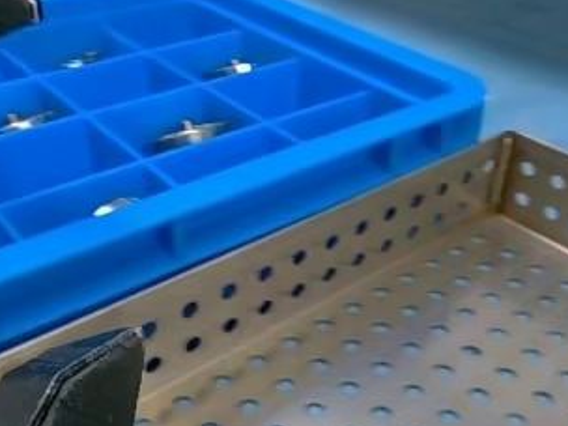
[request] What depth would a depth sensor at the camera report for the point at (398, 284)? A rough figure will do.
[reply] 28 cm
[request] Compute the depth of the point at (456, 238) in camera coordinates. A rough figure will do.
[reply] 31 cm
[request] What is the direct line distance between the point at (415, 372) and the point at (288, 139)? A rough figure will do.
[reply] 11 cm
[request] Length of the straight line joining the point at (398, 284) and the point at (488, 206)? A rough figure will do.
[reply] 7 cm
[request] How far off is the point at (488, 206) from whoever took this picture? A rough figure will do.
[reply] 32 cm
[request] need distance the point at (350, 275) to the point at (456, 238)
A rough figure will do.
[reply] 6 cm
